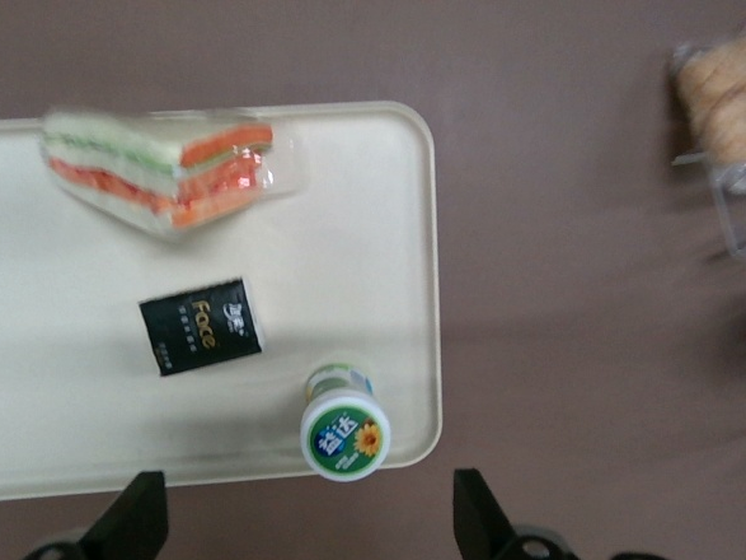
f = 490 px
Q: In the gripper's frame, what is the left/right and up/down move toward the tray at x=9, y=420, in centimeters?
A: 24 cm left, 6 cm down.
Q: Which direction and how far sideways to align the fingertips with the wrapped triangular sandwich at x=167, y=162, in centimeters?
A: 8 cm left.
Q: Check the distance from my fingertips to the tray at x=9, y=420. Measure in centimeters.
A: 32 cm.
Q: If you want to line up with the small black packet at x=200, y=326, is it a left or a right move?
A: Left.
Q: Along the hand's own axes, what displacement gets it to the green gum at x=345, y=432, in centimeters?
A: 1 cm right, 4 cm down, 13 cm forward.
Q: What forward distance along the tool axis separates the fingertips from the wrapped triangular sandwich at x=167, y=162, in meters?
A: 0.11 m.
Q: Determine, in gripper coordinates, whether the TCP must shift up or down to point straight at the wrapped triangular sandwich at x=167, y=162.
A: Up.
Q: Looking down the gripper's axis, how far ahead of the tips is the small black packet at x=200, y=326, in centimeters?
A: 18 cm.
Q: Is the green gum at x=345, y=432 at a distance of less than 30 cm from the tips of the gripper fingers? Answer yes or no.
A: Yes.
